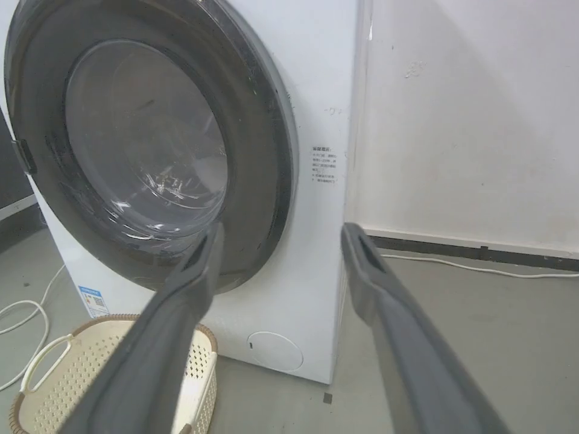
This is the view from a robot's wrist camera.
[request] The spot at pixel <405, 238> farther than the spot at pixel <178, 139> by?
(A) 354 millimetres (B) 515 millimetres (C) 167 millimetres (D) 243 millimetres
[reply] (B) 515 millimetres
[request] depth from camera for the door seen at <145, 145>
(A) 322 millimetres (B) 485 millimetres
[reply] (B) 485 millimetres
[request] Which is at a greater distance from the camera, the spot at pixel <522, 93> or the spot at pixel <328, 301>?
(A) the spot at pixel <522, 93> (B) the spot at pixel <328, 301>
[reply] (A) the spot at pixel <522, 93>
[request] Please compute the straight-line distance between the spot at pixel <177, 227> and the door seen at <145, 145>.
(A) 702 millimetres (B) 327 millimetres (C) 152 millimetres (D) 71 millimetres
[reply] (C) 152 millimetres
[request] What distance is the spot at pixel <137, 251> from the camera at?
(A) 500 millimetres (B) 314 millimetres (C) 197 millimetres
[reply] (A) 500 millimetres
[request] What's the camera's distance to the spot at pixel <177, 227>?
(A) 79 millimetres (B) 280 millimetres (C) 529 millimetres (D) 149 millimetres
[reply] (C) 529 millimetres
[request] Can you estimate how far the spot at pixel <522, 93> is from the spot at pixel <380, 102>?
(A) 160 millimetres (B) 705 millimetres (C) 336 millimetres
[reply] (C) 336 millimetres
